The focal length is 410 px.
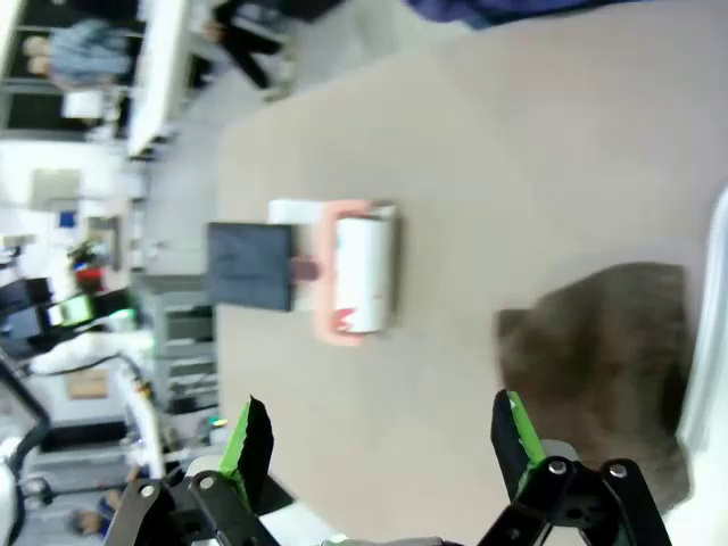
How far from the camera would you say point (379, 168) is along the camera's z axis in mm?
410

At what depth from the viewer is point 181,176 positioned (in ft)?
11.479

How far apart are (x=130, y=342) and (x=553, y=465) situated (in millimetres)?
2092

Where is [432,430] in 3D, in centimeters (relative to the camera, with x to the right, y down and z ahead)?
(6.4, 13.9, 36.9)

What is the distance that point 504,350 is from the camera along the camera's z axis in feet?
0.952

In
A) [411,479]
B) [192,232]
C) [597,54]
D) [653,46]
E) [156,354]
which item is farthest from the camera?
[192,232]

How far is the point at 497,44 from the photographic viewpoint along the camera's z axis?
294mm

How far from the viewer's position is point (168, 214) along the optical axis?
384.9 centimetres

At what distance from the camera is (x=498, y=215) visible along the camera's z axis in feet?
1.018

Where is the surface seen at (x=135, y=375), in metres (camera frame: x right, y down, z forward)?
(-1.316, 0.542, 2.114)

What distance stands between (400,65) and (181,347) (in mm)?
1912

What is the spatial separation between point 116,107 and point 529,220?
4621 millimetres

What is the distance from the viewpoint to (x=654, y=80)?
20.4cm

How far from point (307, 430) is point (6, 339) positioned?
0.405 m

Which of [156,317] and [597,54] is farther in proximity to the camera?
[156,317]

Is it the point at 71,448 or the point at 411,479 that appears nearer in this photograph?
the point at 411,479

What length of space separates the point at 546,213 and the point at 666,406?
0.522ft

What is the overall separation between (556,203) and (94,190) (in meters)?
5.630

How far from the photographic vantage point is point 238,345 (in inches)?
27.21

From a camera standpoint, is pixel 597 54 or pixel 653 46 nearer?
pixel 653 46

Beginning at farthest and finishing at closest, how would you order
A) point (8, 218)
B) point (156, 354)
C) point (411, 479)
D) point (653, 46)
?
point (8, 218)
point (156, 354)
point (411, 479)
point (653, 46)

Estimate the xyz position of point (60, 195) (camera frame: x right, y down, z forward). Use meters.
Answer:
(-3.822, -1.096, 4.181)

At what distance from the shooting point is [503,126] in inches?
11.85
